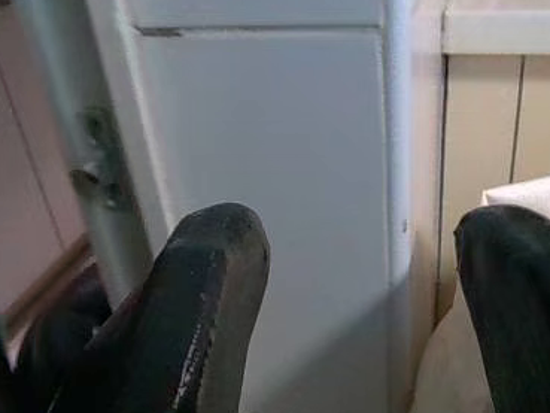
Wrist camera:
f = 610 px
the spot at pixel (131,303) camera distance (inches): 3
spatial distance the spot at pixel (163,205) to the spot at pixel (362,164) (inches): 5
the spot at pixel (163,205) camera depth (inches): 13
range to the spot at pixel (181,154) (inches): 13
distance from camera to the spot at pixel (525,331) (inches): 3
the spot at pixel (485,64) camera depth (inches): 20
the spot at pixel (362,164) camera depth (inches): 12
